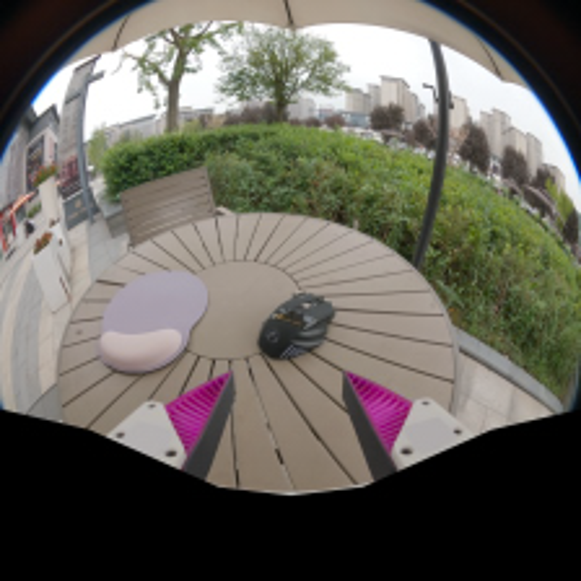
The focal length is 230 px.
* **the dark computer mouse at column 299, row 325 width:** 7 cm
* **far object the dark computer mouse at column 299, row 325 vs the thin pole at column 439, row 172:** the thin pole
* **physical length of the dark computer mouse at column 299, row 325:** 12 cm
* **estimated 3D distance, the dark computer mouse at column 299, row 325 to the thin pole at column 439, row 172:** 78 cm
